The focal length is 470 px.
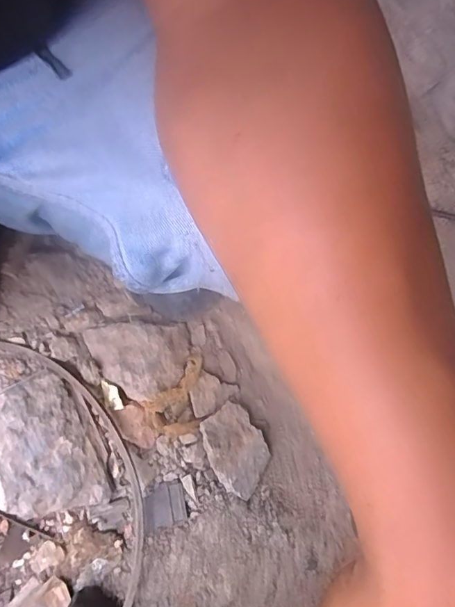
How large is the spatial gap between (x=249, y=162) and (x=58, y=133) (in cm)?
14.0

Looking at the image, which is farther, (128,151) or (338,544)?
(338,544)

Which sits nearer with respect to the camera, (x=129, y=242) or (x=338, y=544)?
(x=129, y=242)

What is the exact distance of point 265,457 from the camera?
53.6cm

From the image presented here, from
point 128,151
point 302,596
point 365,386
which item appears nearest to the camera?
point 365,386

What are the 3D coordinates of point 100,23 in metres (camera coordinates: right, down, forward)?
(-0.070, -0.155, 0.257)

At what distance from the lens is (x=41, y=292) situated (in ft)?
1.956

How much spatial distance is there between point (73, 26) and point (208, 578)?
530 millimetres

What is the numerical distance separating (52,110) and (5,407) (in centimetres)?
41.9

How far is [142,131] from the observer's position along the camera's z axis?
0.227m

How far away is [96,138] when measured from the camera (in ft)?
0.775

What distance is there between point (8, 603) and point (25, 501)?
109mm

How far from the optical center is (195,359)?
0.580 metres

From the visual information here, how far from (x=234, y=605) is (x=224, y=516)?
88 mm

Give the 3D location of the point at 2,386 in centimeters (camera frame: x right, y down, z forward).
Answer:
(-27.8, 10.3, 57.7)

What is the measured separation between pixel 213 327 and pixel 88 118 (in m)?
0.385

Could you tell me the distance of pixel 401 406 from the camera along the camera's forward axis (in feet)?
0.460

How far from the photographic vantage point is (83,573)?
53.3 centimetres

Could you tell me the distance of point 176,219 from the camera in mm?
219

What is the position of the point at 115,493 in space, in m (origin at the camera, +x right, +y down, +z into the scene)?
(-0.132, 0.223, 0.550)

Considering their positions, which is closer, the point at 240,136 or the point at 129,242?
the point at 240,136

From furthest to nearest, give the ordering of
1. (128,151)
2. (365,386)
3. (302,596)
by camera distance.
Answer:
(302,596)
(128,151)
(365,386)

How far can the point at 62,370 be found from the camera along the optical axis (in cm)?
57.3
